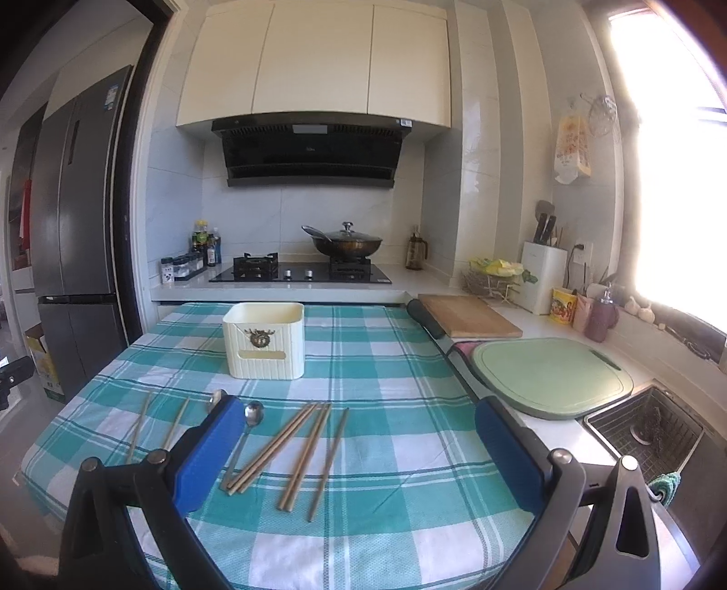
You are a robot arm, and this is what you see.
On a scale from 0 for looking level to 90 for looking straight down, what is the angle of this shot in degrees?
Approximately 16°.
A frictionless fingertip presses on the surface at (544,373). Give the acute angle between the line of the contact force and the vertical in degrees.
Approximately 0°.
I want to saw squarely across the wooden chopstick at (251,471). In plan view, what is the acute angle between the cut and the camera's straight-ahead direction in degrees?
Approximately 71°.
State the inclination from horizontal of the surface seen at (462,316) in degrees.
Approximately 1°.
